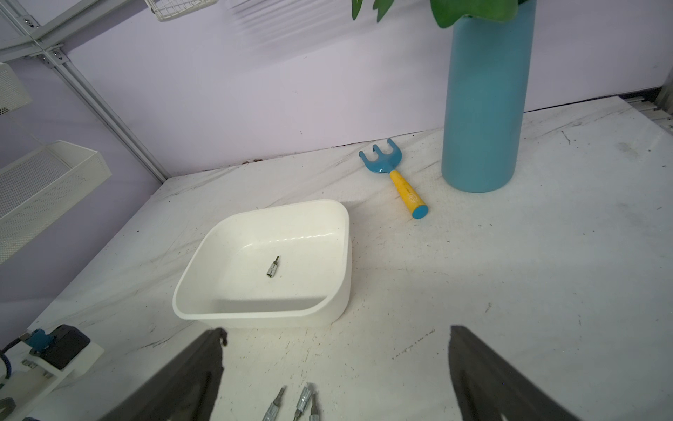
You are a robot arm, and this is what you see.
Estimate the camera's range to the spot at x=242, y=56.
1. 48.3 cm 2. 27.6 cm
1.
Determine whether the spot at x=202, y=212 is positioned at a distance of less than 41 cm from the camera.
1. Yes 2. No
2.
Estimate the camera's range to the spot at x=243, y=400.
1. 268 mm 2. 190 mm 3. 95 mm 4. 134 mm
1.
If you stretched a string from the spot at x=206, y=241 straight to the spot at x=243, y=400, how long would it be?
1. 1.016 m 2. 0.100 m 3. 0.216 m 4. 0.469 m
3.
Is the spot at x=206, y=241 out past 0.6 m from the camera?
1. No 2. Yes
1.
